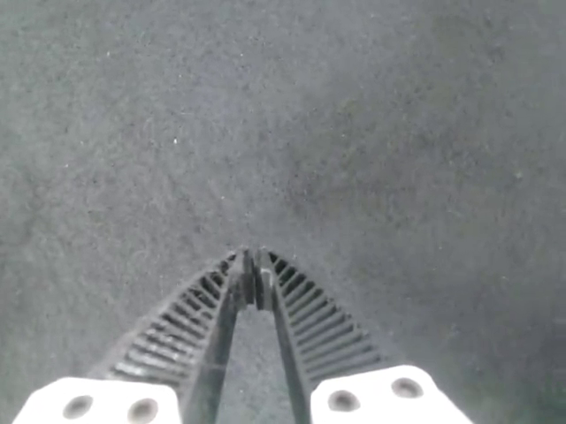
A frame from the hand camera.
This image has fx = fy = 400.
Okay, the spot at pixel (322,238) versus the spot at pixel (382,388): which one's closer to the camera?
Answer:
the spot at pixel (382,388)
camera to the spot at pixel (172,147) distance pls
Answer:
roughly 168 millimetres
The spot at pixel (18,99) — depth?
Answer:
roughly 176 millimetres
